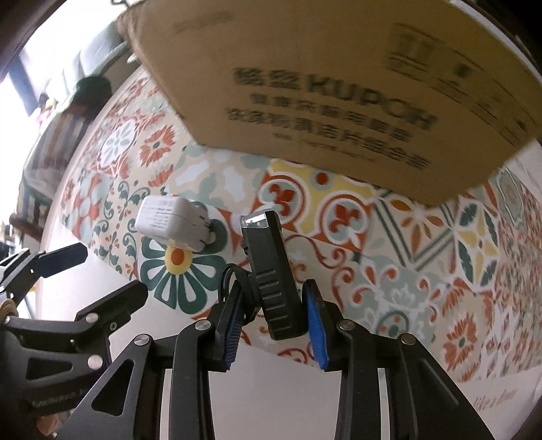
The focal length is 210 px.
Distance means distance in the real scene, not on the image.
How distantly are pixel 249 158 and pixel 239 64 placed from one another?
0.325 ft

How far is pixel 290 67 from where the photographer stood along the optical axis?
73 mm

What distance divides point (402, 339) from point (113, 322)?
13.3 centimetres

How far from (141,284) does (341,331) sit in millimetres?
111

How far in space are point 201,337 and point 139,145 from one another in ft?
0.782

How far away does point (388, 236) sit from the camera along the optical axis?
14.7 cm

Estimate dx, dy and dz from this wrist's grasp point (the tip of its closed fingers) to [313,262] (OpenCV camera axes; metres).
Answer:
(0.027, -0.015, 0.020)

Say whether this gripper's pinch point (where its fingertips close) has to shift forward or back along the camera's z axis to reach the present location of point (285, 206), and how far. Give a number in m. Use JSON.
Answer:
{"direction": "forward", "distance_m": 0.032}

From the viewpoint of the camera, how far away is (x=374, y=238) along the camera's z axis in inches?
5.84

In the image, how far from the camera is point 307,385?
128 mm

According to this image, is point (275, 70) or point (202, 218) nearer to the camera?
point (275, 70)

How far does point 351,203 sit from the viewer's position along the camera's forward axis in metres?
0.156

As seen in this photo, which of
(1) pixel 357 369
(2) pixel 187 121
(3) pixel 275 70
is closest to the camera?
(1) pixel 357 369

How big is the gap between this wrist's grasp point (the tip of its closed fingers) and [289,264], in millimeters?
29

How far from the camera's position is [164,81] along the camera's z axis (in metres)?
0.094

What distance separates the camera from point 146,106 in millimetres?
219

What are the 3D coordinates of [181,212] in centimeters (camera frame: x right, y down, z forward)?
(-5.8, -1.3, 12.0)

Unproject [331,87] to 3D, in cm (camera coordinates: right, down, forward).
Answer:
(2.7, -6.8, 7.8)

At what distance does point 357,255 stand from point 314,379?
4.01 inches

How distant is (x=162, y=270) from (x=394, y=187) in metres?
0.204

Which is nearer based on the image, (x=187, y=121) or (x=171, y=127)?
(x=187, y=121)

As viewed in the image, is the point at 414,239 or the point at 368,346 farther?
the point at 414,239

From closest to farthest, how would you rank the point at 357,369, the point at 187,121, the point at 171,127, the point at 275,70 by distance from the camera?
the point at 357,369, the point at 275,70, the point at 187,121, the point at 171,127

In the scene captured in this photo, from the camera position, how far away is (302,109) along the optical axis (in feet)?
0.329

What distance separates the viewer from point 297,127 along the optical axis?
11.9 cm

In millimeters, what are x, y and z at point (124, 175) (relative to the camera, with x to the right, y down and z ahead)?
(-175, -67, 191)

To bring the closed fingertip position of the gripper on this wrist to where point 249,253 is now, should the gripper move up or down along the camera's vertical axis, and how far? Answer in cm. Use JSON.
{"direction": "up", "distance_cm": 2.6}
